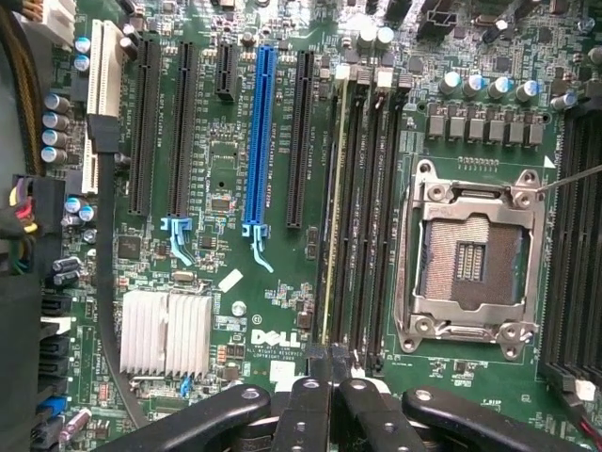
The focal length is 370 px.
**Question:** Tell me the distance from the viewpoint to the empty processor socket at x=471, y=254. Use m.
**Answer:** approx. 0.197 m

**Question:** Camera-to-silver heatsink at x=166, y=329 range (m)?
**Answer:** approx. 0.194 m

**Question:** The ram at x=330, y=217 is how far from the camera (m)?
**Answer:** approx. 0.196 m

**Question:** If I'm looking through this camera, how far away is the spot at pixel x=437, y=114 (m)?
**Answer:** approx. 0.197 m

